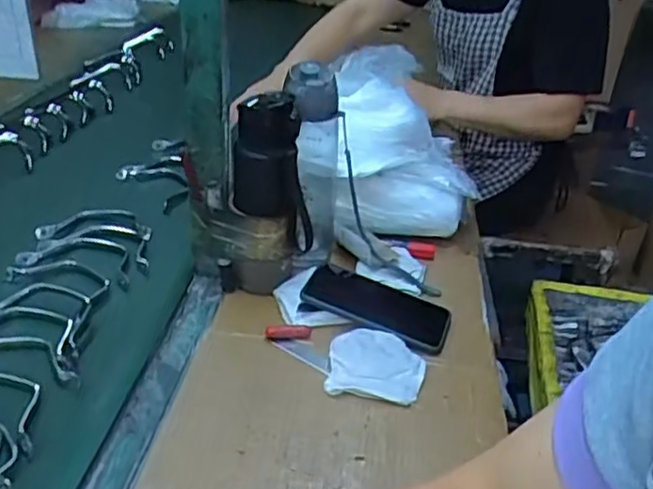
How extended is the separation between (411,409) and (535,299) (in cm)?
59.1

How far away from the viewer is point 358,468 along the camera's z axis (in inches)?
22.15

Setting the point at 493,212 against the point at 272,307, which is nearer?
the point at 272,307

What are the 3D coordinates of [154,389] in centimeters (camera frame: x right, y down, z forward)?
(-16.3, 13.8, 62.2)

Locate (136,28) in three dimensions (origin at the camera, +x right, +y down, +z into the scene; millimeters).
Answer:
(-551, -627, 1904)

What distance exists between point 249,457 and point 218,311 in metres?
0.21

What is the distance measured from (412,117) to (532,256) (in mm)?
569

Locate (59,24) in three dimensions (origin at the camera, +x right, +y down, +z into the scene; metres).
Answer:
(-0.773, -0.637, 1.900)

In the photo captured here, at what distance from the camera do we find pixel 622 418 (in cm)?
27.4

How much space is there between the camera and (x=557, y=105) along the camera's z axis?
1.18 m

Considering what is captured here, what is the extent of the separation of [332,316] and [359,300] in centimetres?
4.0

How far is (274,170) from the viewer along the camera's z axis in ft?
2.32

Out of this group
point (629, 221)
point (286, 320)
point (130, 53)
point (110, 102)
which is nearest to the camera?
point (286, 320)

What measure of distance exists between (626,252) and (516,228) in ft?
3.18

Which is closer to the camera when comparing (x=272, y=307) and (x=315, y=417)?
(x=315, y=417)

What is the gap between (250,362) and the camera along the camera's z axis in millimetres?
678

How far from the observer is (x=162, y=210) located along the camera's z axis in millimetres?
925

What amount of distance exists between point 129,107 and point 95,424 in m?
0.89

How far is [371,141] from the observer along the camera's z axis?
2.916 ft

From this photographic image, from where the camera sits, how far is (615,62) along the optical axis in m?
1.75

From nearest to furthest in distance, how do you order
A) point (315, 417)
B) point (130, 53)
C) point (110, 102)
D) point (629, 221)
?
point (315, 417) < point (110, 102) < point (130, 53) < point (629, 221)

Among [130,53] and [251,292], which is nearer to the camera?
[251,292]

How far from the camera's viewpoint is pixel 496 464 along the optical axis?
14.32 inches
